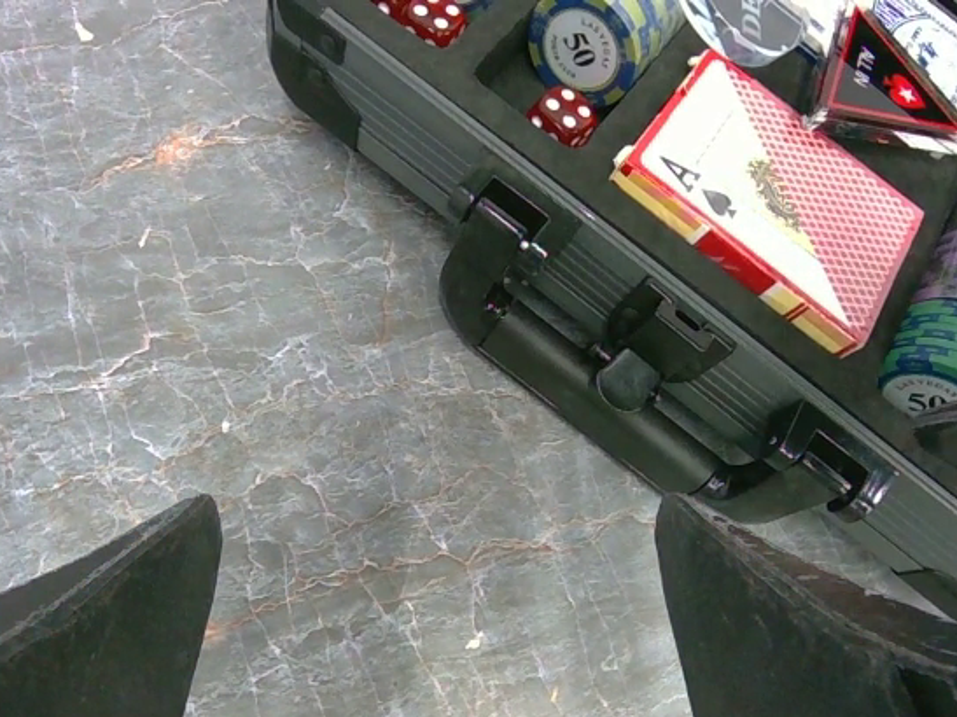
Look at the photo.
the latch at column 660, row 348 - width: 3.5 centimeters
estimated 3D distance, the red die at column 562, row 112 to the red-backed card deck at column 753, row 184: 6.3 centimeters
